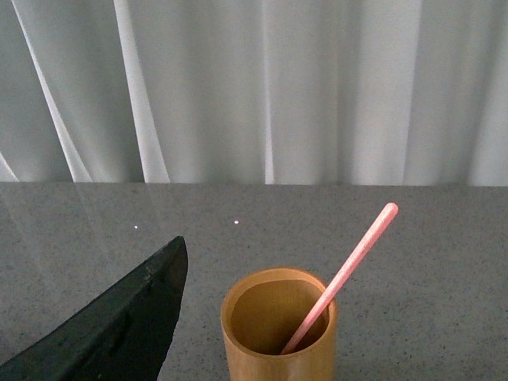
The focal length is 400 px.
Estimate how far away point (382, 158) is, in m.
0.638
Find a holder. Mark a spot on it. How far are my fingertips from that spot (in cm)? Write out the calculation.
Where the fingertips would meet: pixel (341, 248), depth ≈ 10.0 cm
Holder: pixel (281, 339), depth ≈ 32.9 cm
Forward = object depth − fingertip depth = 32.9 − 10.0 = 22.9 cm
Right of the fingertips ≈ -3.2 cm
Down from the fingertips ≈ 12.7 cm
Straight-line distance = √(forward² + right² + down²) = √(22.9² + (-3.2)² + 12.7²) = 26.4 cm
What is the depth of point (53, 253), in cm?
52.8
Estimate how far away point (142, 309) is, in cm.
7.7
